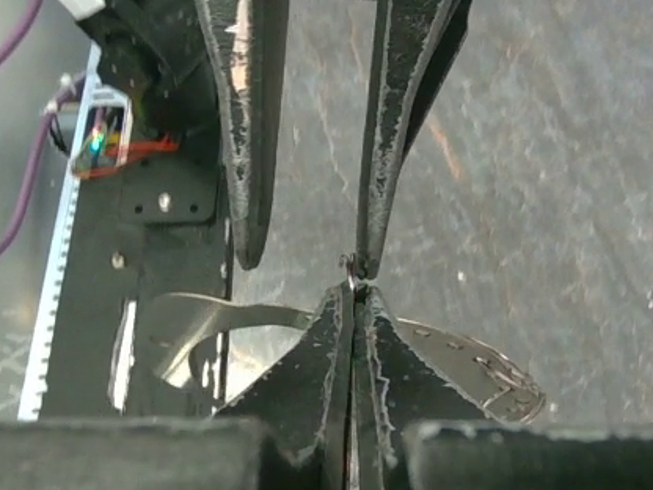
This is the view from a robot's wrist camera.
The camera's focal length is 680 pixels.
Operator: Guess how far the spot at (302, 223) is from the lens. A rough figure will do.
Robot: 20 in
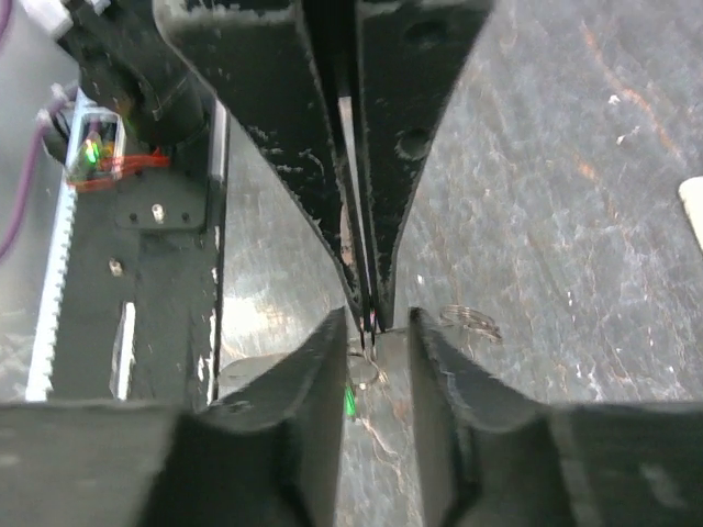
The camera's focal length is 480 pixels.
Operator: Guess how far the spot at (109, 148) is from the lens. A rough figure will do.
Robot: 16 in
